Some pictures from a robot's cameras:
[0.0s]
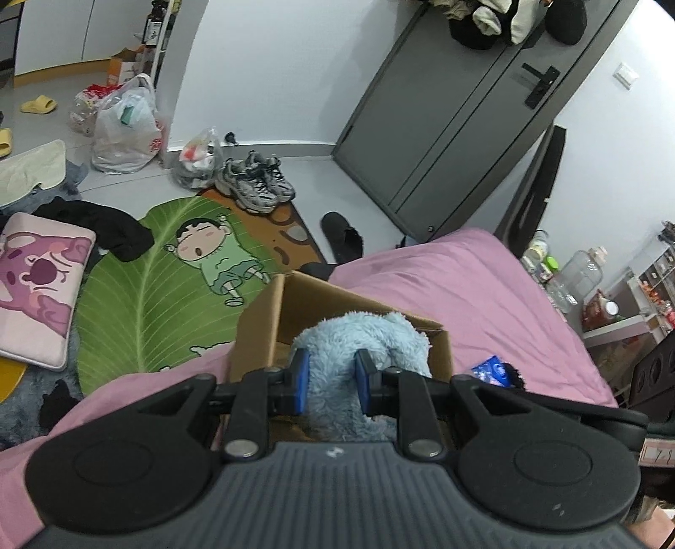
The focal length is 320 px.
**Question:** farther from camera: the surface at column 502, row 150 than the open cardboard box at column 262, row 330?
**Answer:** yes

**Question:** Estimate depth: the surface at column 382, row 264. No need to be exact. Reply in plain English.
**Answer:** Around 0.52 meters.

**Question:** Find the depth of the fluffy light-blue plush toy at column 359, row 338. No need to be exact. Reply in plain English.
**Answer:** Depth: 0.15 meters.

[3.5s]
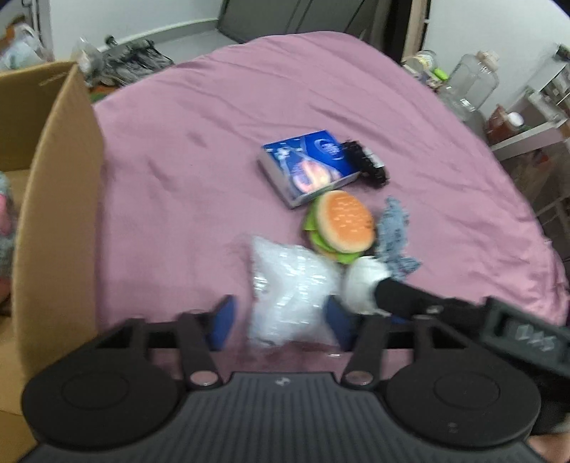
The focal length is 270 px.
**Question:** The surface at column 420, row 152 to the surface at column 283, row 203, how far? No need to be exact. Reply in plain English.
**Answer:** I get 0.22 meters.

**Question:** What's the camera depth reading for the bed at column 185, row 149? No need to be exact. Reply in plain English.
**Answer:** Approximately 0.20 meters.

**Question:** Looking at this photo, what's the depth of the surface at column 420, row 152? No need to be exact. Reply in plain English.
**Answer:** 0.30 meters from the camera.

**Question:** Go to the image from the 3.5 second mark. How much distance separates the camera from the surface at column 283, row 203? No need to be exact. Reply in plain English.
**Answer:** Depth: 0.20 meters.

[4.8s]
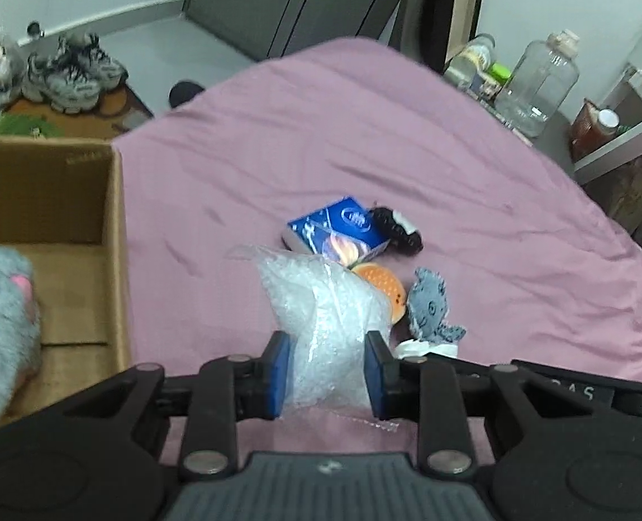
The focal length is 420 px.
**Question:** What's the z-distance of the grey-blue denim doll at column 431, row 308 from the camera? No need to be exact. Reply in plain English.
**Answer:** 0.30 meters from the camera.

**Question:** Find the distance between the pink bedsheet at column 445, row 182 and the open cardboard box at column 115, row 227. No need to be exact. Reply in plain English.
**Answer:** Looks like 0.36 meters.

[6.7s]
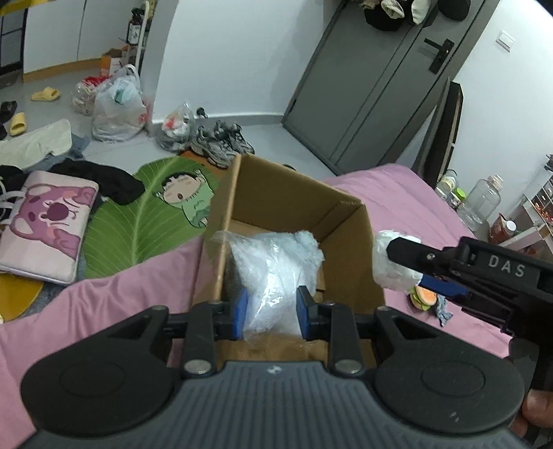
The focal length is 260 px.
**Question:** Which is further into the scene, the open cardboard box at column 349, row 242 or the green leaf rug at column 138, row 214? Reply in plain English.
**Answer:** It would be the green leaf rug.

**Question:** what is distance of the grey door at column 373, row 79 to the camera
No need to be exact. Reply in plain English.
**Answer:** I'd say 1.13 meters.

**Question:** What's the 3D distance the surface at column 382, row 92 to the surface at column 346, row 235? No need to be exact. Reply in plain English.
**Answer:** roughly 1.22 meters

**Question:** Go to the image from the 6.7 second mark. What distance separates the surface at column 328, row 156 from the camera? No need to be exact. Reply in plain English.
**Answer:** It's about 1.52 meters away.

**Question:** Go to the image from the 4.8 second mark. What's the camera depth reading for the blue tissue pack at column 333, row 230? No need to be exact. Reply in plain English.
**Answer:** 0.31 meters from the camera.

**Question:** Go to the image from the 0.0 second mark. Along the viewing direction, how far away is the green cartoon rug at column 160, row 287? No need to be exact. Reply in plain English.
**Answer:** The green cartoon rug at column 160, row 287 sits about 0.74 meters away.

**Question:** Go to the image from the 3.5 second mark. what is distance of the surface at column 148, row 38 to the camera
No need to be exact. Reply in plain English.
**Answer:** 0.87 meters, roughly.

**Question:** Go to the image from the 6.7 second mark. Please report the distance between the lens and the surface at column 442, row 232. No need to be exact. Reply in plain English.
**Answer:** It's roughly 0.53 meters from the lens.

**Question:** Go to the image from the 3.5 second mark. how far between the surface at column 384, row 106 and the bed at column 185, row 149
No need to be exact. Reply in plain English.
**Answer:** Somewhere around 0.27 meters.

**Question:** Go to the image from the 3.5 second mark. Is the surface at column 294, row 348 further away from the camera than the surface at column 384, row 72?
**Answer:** no

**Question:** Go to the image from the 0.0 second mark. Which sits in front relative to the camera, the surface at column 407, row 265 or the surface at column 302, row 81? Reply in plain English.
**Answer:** I'd say the surface at column 407, row 265.

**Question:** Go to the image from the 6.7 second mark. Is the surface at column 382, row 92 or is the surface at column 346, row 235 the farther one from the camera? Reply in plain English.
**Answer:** The surface at column 382, row 92 is the more distant one.

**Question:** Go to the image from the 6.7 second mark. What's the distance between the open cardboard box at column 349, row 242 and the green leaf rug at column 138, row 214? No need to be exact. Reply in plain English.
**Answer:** 0.75 meters

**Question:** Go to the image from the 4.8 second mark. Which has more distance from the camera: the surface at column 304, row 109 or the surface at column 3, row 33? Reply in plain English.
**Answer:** The farther one is the surface at column 3, row 33.

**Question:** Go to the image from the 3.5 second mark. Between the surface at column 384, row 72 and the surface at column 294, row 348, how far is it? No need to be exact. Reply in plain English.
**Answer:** approx 0.45 meters

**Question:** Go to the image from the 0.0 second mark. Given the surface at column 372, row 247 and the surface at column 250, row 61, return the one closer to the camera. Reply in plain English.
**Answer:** The surface at column 250, row 61 is closer.

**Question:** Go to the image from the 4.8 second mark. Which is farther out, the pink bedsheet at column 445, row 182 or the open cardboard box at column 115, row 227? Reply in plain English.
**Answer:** The pink bedsheet, I'd say.

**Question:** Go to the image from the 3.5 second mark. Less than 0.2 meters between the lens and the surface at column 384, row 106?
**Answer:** no

